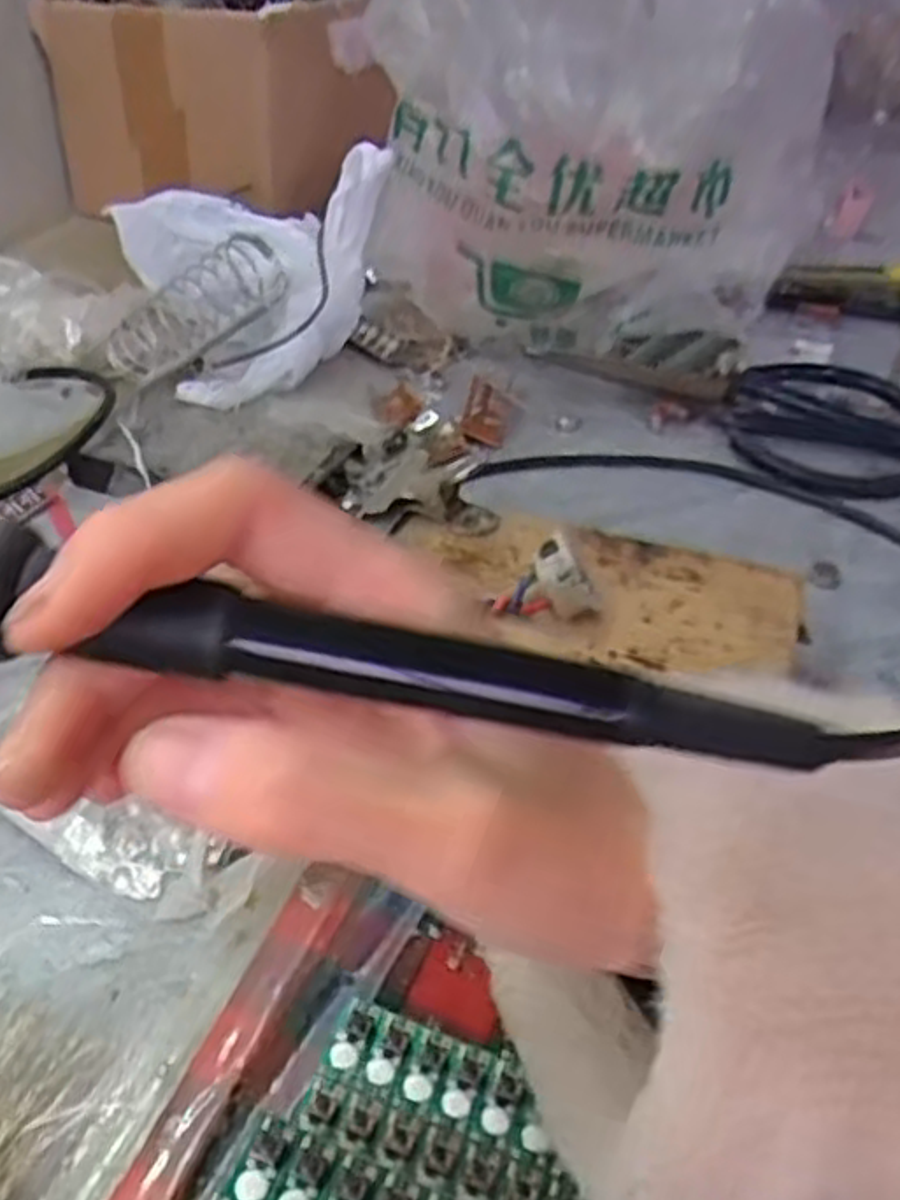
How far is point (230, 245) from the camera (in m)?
0.520
